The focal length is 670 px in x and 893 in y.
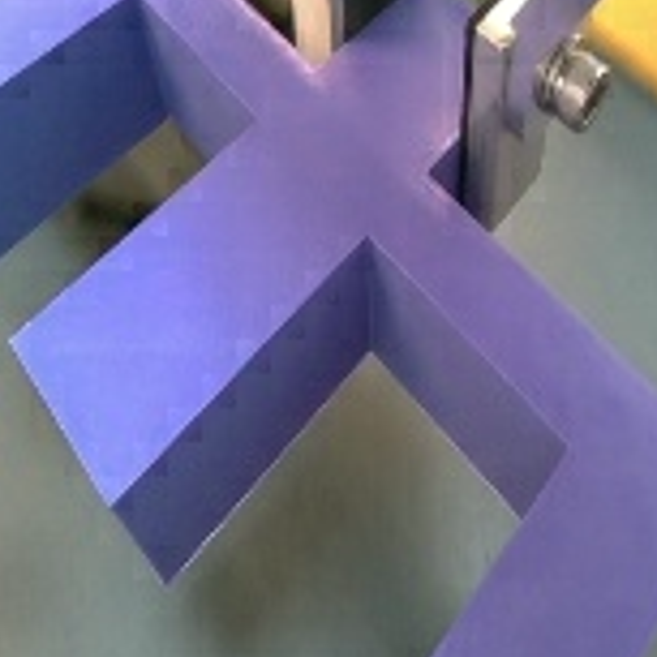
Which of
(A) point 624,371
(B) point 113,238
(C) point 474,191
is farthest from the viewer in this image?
(B) point 113,238

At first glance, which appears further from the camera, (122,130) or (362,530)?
(362,530)

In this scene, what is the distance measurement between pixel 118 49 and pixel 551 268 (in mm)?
156

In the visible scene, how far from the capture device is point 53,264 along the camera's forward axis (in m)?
0.241

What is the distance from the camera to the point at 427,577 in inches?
7.70

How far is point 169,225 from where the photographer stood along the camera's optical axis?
0.126 metres

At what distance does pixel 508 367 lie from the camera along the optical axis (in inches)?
4.30

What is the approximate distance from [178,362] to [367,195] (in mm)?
41

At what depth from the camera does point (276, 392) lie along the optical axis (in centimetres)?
12.6

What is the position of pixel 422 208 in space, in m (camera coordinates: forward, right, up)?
(0.124, 0.018, 0.017)

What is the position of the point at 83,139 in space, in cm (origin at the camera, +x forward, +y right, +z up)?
(17.0, -6.0, 3.5)

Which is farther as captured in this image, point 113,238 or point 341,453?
point 113,238

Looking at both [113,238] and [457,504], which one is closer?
[457,504]

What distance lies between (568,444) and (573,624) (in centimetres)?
2.1

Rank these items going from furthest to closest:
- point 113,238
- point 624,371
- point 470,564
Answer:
1. point 113,238
2. point 470,564
3. point 624,371

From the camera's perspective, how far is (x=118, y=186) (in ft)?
0.738

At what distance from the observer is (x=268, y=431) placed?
130mm

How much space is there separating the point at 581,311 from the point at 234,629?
0.139m

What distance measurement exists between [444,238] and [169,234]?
5.0cm

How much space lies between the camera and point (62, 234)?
246 millimetres

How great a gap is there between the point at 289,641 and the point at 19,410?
0.101 meters

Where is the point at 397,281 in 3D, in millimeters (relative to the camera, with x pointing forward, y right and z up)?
(122, 13, 7)

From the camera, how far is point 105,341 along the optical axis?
0.117m
